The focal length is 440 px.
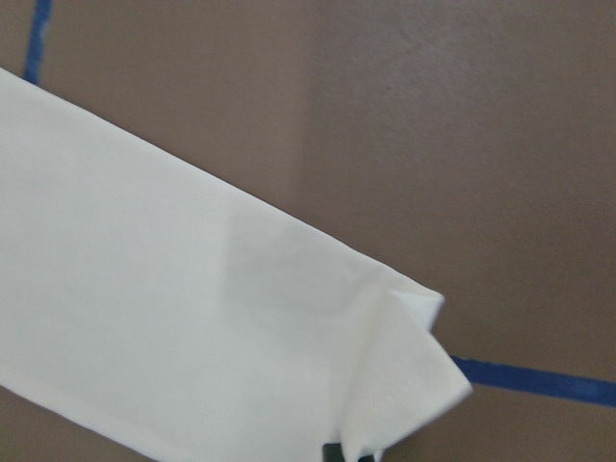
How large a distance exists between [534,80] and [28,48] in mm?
254

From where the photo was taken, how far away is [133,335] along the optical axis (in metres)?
0.216

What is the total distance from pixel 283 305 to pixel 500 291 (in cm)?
9.7

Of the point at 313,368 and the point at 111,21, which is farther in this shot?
the point at 111,21

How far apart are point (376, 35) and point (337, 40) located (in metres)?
0.019

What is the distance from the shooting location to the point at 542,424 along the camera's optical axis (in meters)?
0.188

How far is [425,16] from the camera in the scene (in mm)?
207

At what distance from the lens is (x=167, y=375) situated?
0.212 metres

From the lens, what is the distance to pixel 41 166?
22.9cm

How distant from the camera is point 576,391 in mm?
187

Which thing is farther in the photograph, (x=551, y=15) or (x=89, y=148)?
(x=89, y=148)

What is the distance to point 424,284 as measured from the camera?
7.83 inches

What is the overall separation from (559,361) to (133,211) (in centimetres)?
20.6

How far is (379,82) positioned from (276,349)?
0.133m

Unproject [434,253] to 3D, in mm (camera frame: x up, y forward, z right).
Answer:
(-11, 199, 56)

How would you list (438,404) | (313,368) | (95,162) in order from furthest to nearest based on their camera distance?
(95,162) > (313,368) > (438,404)

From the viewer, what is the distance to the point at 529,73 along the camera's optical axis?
19.9cm

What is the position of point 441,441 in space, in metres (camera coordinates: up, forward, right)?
(-0.092, 0.194, 0.058)

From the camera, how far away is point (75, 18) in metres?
0.233

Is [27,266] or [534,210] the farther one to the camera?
[27,266]

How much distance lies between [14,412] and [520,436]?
9.45 inches

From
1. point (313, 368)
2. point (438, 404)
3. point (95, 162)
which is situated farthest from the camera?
point (95, 162)

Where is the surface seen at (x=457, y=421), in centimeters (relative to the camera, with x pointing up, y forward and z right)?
(-8.3, 19.3, 6.4)
